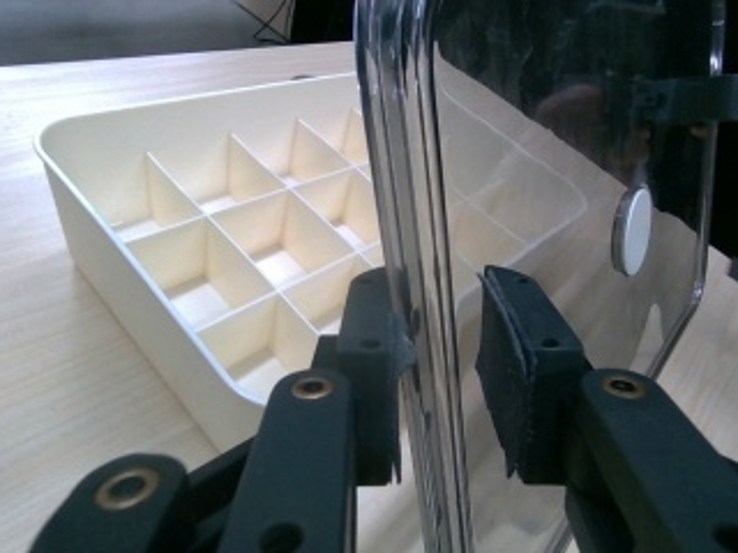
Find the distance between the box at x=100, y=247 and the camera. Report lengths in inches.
About 9.3in.
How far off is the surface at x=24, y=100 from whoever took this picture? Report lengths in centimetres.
Its depth is about 37.8cm.
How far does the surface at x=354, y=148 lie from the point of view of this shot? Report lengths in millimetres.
Somewhere near 420mm.
